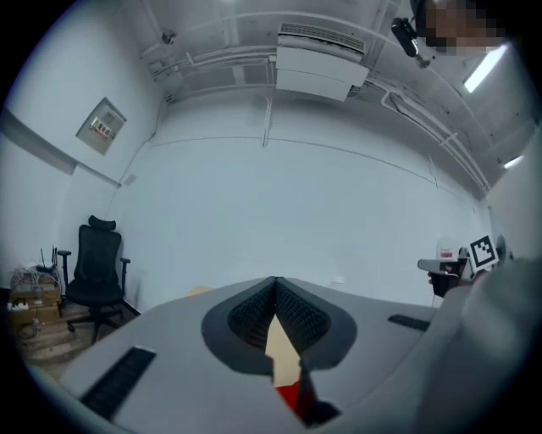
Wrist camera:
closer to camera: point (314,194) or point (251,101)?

point (314,194)

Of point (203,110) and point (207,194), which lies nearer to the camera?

point (207,194)

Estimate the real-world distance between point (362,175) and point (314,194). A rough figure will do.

591 millimeters

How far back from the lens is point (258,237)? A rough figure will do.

970 millimeters

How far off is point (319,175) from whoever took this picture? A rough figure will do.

1093 millimeters

